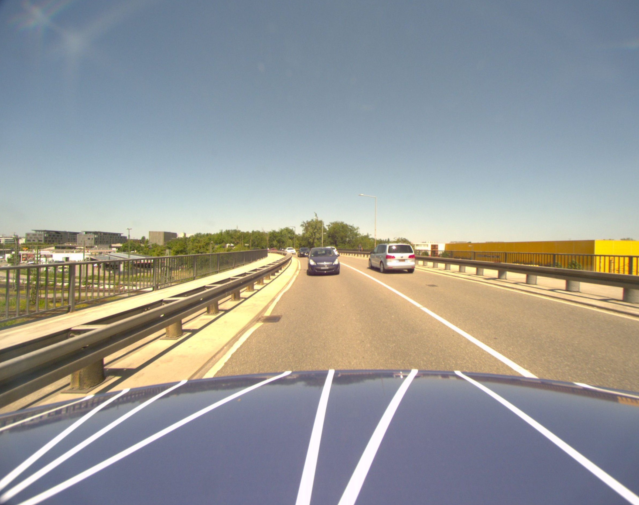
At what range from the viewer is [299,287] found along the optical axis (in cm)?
1015

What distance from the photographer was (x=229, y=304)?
6.45m

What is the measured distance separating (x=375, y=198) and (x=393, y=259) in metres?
24.5

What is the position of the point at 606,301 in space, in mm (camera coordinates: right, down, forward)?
(7501, 1282, 6032)

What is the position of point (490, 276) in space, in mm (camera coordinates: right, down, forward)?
(8158, 1160, 11300)

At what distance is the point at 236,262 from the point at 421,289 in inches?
424

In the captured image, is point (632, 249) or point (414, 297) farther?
point (632, 249)

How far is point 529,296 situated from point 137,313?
34.6 ft

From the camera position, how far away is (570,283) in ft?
20.5

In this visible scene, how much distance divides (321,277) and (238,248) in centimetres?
6881

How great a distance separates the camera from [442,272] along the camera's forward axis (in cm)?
1336

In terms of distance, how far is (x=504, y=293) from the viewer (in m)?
7.88

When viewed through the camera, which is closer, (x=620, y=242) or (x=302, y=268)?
(x=302, y=268)

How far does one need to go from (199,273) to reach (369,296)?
697 cm

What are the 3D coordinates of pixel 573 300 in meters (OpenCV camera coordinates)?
(6.88, 1.30, 6.31)

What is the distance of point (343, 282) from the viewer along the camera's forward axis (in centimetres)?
1100

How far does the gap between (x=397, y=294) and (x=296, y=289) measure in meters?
3.78

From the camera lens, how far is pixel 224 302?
5141 millimetres

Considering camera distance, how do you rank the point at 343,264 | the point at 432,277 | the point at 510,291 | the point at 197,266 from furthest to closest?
the point at 343,264, the point at 432,277, the point at 197,266, the point at 510,291

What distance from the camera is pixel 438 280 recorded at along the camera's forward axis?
11.0m

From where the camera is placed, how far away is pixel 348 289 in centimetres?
943

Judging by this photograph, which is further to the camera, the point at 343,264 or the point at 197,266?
the point at 343,264

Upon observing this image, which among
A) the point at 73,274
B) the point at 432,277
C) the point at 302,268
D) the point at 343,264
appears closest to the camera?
the point at 73,274
